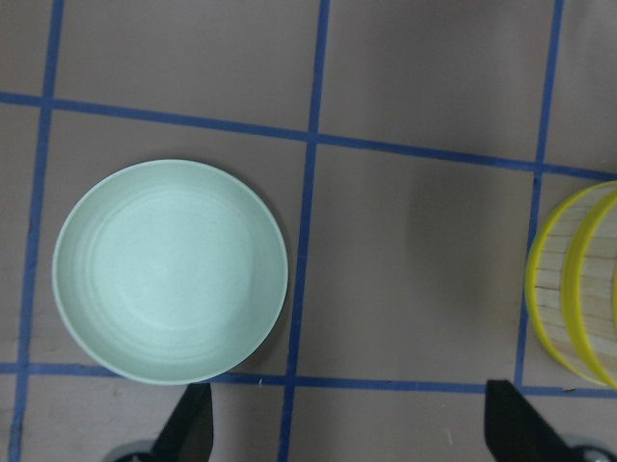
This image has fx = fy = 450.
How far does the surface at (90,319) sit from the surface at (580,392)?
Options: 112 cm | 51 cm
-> 51 cm
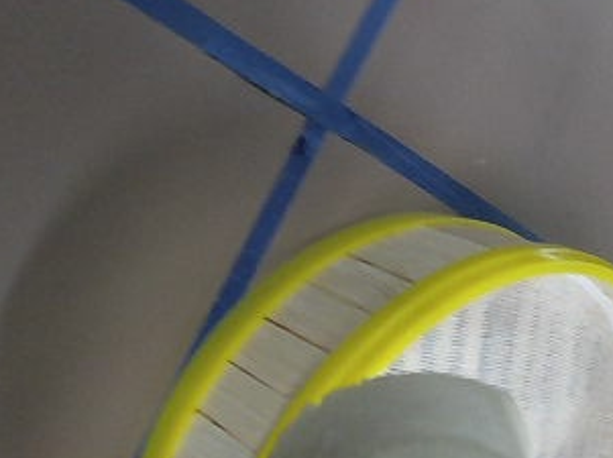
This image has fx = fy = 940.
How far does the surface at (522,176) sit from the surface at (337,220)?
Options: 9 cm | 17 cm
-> 9 cm
